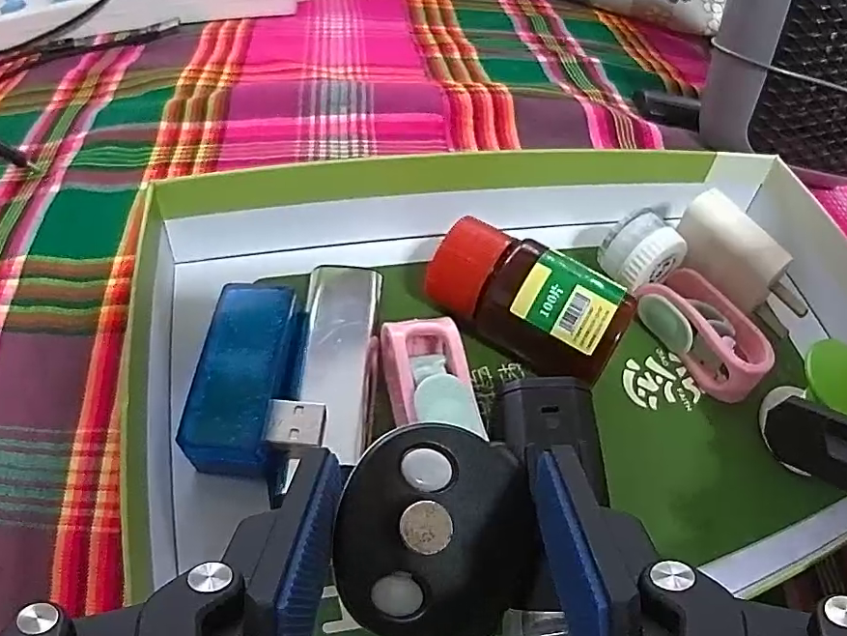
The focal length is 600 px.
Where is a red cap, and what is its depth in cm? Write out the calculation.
Position in the image: (460, 269)
Edges: (436, 250), (488, 279)
Span in pixels = √((488 - 436)² + (279 - 250)²) = 60 px
True span ≈ 1.7 cm
Distance = focal length × true span / span in pixels = 600 × 1.7 / 60 = 17.0 cm
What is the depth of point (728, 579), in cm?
13.6
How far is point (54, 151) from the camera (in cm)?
21.9
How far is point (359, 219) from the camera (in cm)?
19.0
